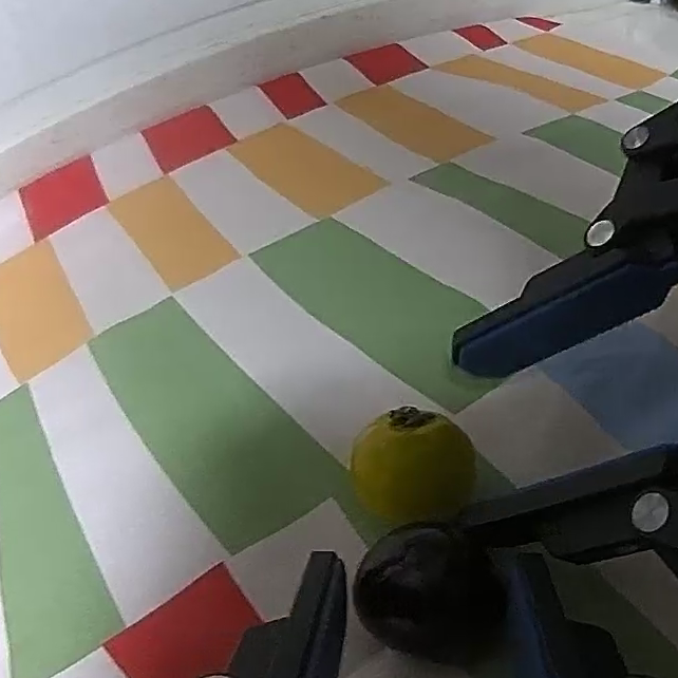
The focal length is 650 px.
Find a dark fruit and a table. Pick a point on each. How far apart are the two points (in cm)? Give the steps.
Dark fruit: at (429, 600), depth ~ 11.7 cm
Table: at (179, 365), depth ~ 19.9 cm
Gap across the image ~ 9.4 cm
Depth gap = 19.9 - 11.7 = 8.2 cm
Total distance = sqrt(gap across the image**2 + depth gap**2) = sqrt(9.4**2 + 8.2**2) = 12.5 cm
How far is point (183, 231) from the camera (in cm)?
25.7
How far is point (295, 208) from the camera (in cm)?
26.0
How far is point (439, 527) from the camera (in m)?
0.127
